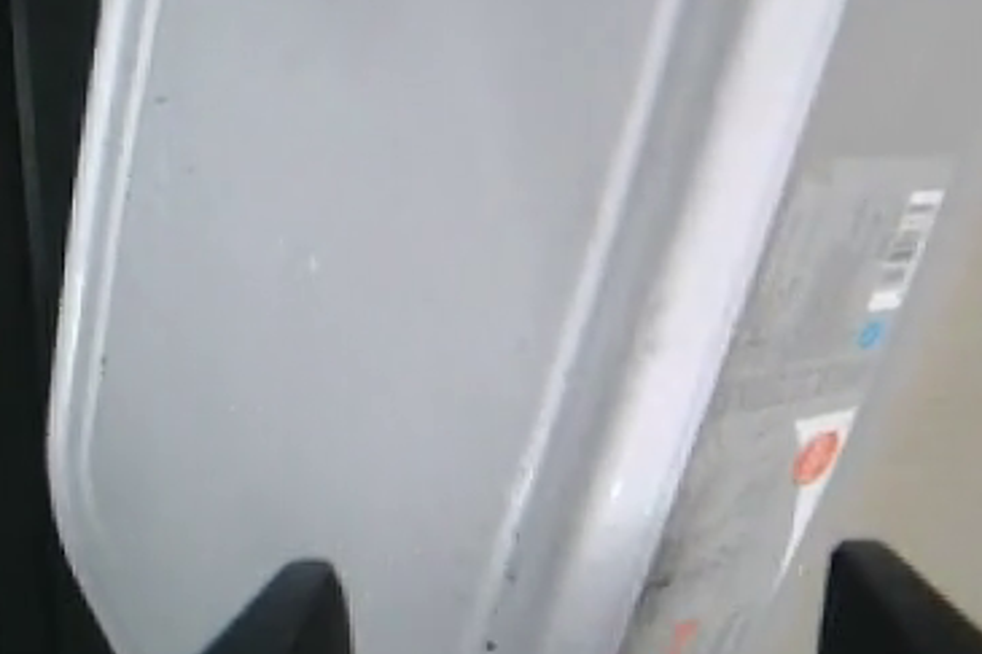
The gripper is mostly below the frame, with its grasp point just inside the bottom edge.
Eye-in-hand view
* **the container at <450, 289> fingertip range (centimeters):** 5.9
